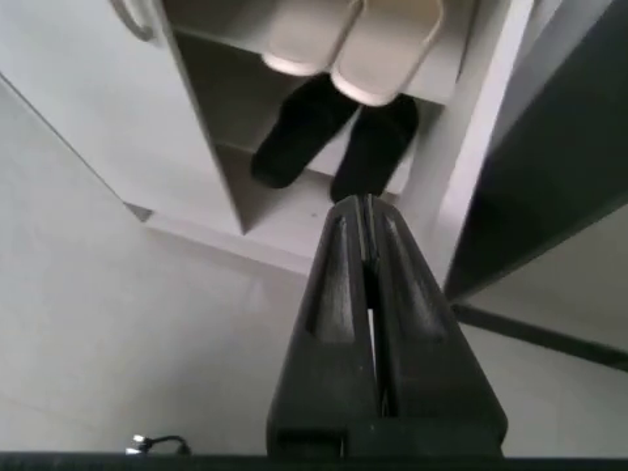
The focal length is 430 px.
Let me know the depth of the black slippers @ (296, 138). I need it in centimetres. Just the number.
69.2
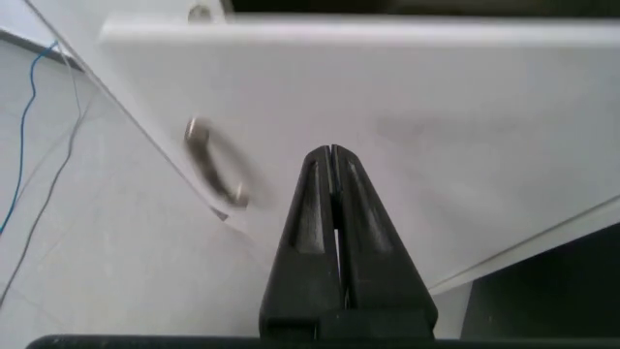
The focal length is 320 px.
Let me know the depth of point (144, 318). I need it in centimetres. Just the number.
90.3
